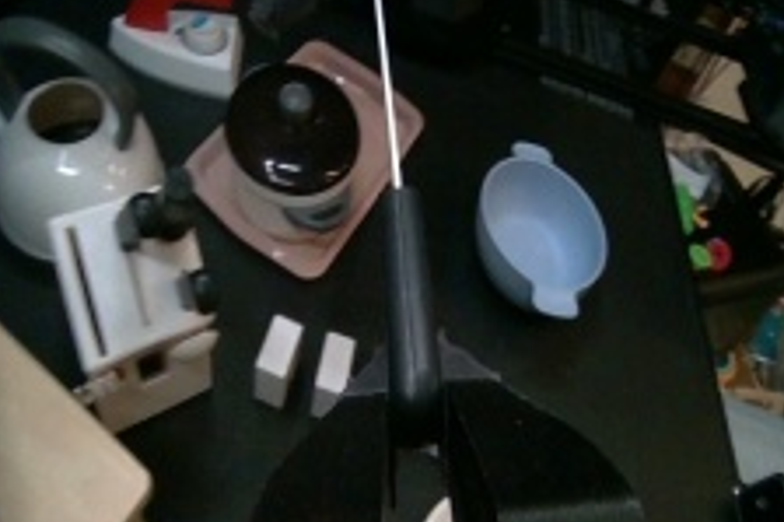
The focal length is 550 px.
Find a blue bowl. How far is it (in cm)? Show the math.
Position in the image: (540, 225)
Opposite edges: (493, 283), (582, 194)
Apparent size = sqrt((582 - 493)^2 + (283 - 194)^2) = 126 px
True size ≈ 11.5 cm
Distance = focal length * true size / apparent size = 550 * 11.5 / 126 = 50.2 cm
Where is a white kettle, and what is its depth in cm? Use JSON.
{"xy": [40, 131], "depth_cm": 41.2}
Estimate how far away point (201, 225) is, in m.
0.45
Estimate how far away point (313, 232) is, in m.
0.45
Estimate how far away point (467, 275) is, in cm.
49.2
